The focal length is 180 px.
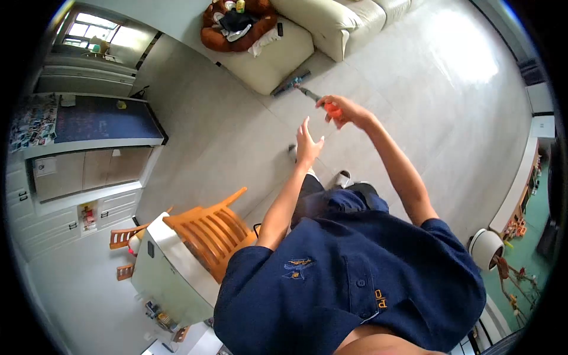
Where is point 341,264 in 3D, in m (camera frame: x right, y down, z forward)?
(0.089, 0.125, 0.254)

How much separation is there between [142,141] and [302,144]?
221.6 centimetres

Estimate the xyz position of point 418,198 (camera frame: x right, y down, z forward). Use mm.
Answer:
(299, 33, 326)

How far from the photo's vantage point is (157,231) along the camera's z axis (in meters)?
1.218

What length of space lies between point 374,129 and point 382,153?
0.060 m

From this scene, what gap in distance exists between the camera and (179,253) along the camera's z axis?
1253mm

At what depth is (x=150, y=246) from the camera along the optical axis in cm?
117.9

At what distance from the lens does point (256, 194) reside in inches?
65.35

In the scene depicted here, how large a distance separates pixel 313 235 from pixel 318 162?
1.234 metres

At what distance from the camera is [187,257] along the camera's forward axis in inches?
49.95

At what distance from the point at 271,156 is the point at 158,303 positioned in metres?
2.103

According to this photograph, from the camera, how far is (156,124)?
179.6 centimetres

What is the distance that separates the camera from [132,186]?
227.9cm

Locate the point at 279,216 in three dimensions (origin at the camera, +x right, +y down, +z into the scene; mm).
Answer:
(-14, 85, 470)

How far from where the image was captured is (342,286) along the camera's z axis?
0.695ft

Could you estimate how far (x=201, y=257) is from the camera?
2.564 ft

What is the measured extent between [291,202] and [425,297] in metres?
0.416
